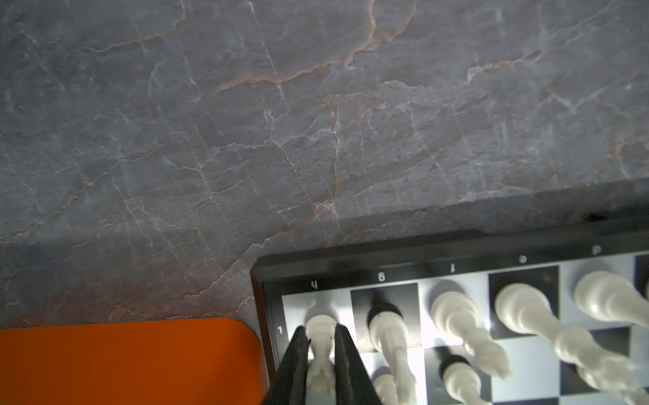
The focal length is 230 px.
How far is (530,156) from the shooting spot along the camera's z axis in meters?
0.11

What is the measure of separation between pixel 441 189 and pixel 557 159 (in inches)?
2.23

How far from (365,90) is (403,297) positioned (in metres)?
0.09

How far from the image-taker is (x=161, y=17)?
109 mm

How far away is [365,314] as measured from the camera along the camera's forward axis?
10.7 cm

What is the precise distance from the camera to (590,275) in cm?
9.8

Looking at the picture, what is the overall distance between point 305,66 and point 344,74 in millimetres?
19

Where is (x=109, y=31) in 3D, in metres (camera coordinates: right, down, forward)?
(-0.104, -0.080, 0.110)

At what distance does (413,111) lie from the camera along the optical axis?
0.11 m

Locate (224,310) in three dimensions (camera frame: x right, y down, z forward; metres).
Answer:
(-0.055, 0.055, 0.128)

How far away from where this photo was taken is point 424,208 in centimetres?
11.6

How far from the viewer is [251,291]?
0.413 feet

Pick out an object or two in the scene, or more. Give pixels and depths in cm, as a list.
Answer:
- orange tray [123, 361]: 10.1 cm

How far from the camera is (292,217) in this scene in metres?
0.12

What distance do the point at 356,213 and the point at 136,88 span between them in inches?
4.95
